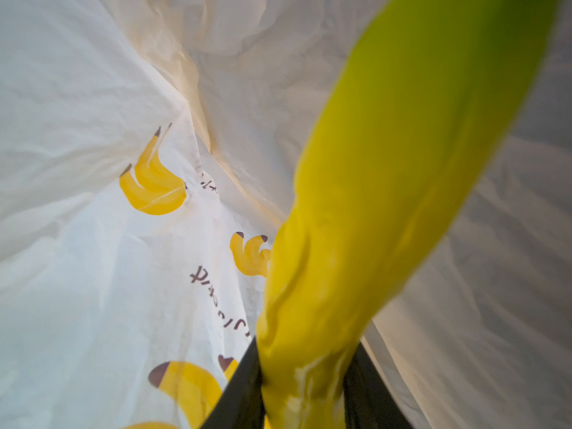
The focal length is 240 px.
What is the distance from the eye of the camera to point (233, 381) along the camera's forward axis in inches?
2.84

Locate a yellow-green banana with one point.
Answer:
(378, 186)

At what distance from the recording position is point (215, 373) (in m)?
0.169

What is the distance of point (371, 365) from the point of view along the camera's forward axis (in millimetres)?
77

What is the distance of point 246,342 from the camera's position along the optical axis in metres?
0.165

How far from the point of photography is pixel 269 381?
0.072 metres
